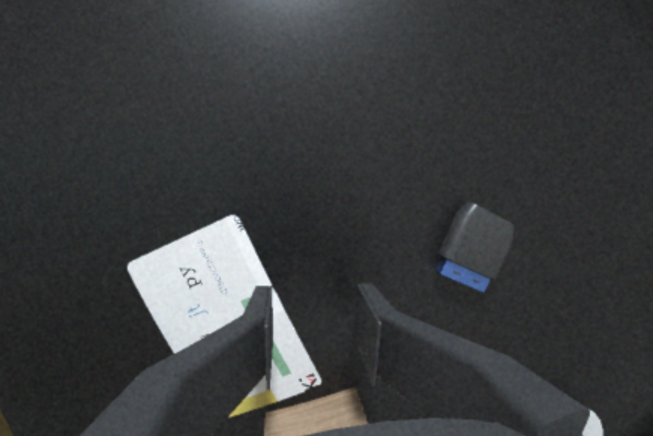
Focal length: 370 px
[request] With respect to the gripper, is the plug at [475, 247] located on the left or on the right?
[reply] Right, no doubt.
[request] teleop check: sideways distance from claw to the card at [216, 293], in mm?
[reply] For the card at [216, 293]: 39 millimeters to the left.
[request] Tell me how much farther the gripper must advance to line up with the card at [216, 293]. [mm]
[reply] Something like 15 millimeters.
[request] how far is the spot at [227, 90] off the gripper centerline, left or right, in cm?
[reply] Just about 3.4 centimeters to the left.
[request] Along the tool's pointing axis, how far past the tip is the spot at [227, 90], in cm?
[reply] 1.7 centimeters in the pointing direction.
